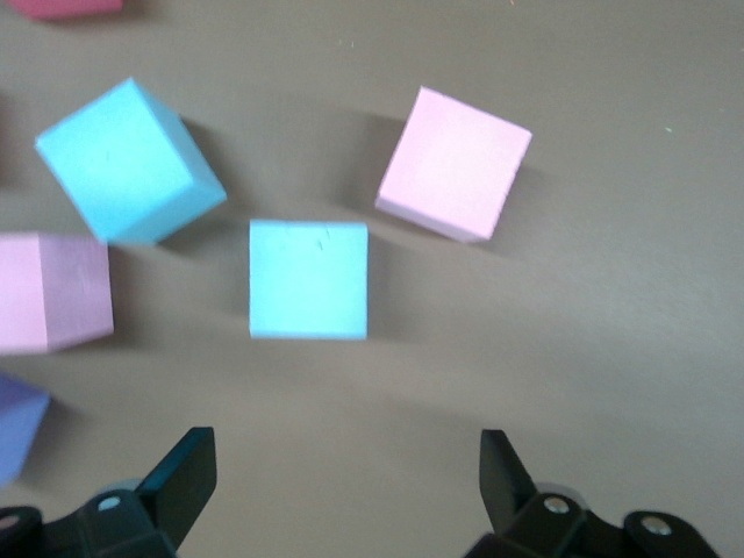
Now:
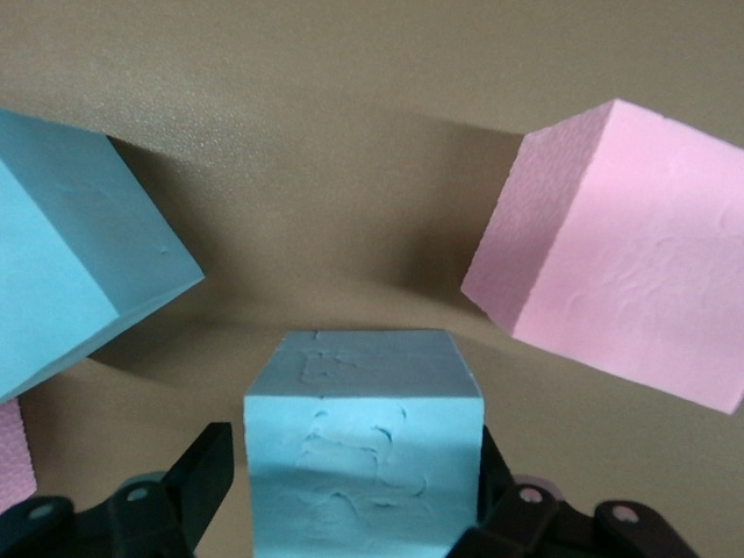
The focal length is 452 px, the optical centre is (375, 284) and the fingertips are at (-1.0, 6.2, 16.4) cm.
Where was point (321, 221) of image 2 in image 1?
[296, 167]
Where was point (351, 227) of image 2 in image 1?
[313, 170]
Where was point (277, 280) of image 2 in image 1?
[270, 200]
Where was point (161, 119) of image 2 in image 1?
[209, 110]
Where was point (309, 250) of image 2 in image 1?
[289, 183]
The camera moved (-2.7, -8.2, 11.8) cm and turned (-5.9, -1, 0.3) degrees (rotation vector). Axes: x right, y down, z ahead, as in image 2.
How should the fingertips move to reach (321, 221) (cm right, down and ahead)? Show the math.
Match in image 1: (296, 167)
Lens distortion: small
Without the rotation = (296, 167) rotated by (5.9, 1, -0.3) degrees = (301, 117)
Shift in y = 117 - 221 = -104 px
Pixels from centre = 117 - 284 = -167 px
Depth = (focal length * move down - pixels from centre * move ahead) / shift = (452 * (-8.2) - (-167) * 11.8) / (-104) = (-3706.4 - (-1970.6)) / (-104) = -1735.8 / (-104) = 16.7 cm
Right of the camera = (x - centre x) * depth / focal length = (321 - 375) * 16.7 / 452 = -2.0 cm
Down from the camera = (y - centre y) * depth / focal length = (221 - 284) * 16.7 / 452 = -2.3 cm
Offset = (right, down, depth) - fingertips = (-2.0, -2.3, 16.7) - (-1.0, 6.2, 16.4) = (-1.0, -8.5, 0.3) cm
Would closing now pinch that exact spot? no
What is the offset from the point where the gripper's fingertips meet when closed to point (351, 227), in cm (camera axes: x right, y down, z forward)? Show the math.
Match in image 1: (313, 170)
Lens distortion: small
Without the rotation = (313, 170) rotated by (5.9, 1, -0.3) degrees = (318, 120)
Shift in y = 120 - 227 = -107 px
Pixels from centre = 120 - 284 = -164 px
Depth = (focal length * move down - pixels from centre * move ahead) / shift = (452 * (-8.2) - (-164) * 11.8) / (-107) = (-3706.4 - (-1935.2)) / (-107) = -1771.2 / (-107) = 16.6 cm
Right of the camera = (x - centre x) * depth / focal length = (351 - 375) * 16.6 / 452 = -0.9 cm
Down from the camera = (y - centre y) * depth / focal length = (227 - 284) * 16.6 / 452 = -2.1 cm
Offset = (right, down, depth) - fingertips = (-0.9, -2.1, 16.6) - (-1.0, 6.2, 16.4) = (0.1, -8.3, 0.2) cm
Would closing now pinch that exact spot? no
